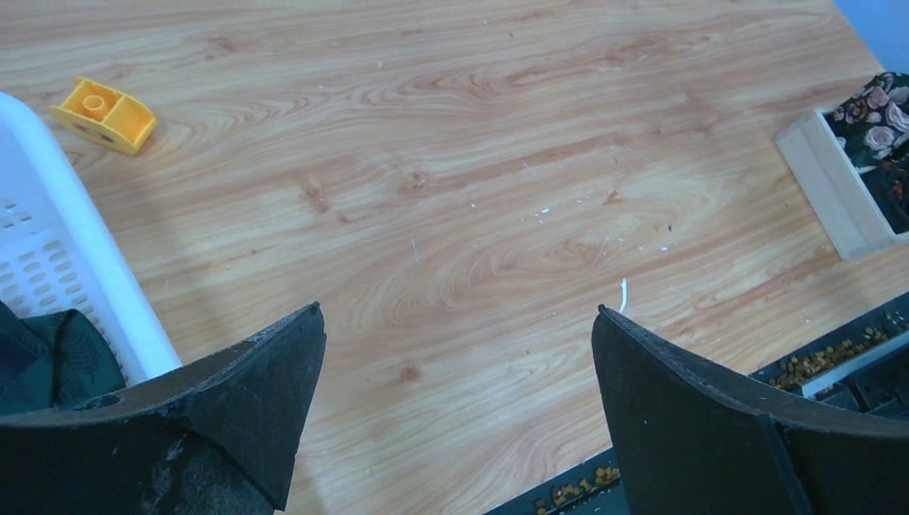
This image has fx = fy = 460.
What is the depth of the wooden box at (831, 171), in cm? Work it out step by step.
Physical size ≈ 15.9 cm
Edges: (801, 119), (877, 250)
Apparent size = sqrt((877 - 801)^2 + (250 - 119)^2) = 151 px
Depth = focal length * physical size / apparent size = 460 * 15.9 / 151 = 48.4 cm
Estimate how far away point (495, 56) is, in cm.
49.5
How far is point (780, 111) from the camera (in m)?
0.561
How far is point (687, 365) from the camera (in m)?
0.097
